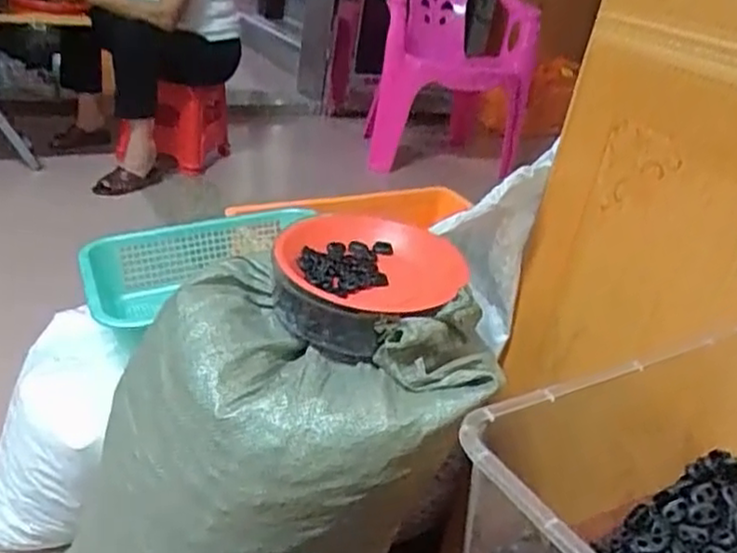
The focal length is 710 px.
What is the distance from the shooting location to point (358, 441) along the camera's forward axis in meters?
0.616

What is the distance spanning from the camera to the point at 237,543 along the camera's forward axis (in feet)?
2.107

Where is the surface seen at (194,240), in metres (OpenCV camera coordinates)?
(-0.297, -0.061, 1.203)

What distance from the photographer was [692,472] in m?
0.536

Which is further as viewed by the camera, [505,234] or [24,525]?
[24,525]

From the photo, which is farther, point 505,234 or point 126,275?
point 126,275

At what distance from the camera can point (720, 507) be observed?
50.3cm

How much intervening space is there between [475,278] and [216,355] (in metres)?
0.335

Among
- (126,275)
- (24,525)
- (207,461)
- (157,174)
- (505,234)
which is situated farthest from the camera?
(157,174)

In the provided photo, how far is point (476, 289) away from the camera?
33.55 inches

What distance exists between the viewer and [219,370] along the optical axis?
654mm

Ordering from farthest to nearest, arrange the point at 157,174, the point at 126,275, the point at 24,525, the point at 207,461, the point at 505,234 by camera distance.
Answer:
the point at 157,174 > the point at 126,275 > the point at 24,525 > the point at 505,234 > the point at 207,461

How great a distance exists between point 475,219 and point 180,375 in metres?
0.362

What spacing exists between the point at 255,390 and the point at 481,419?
33.2cm

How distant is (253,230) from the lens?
128.1cm

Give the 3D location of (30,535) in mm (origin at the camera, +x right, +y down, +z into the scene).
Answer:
(-481, 368, 997)

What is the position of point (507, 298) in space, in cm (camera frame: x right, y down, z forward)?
(16.3, 2.6, 84.0)

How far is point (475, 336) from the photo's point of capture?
2.372 ft

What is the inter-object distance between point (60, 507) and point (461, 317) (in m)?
0.634

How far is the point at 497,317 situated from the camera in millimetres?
855

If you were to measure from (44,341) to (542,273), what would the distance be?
74.2cm

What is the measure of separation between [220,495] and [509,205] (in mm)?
424
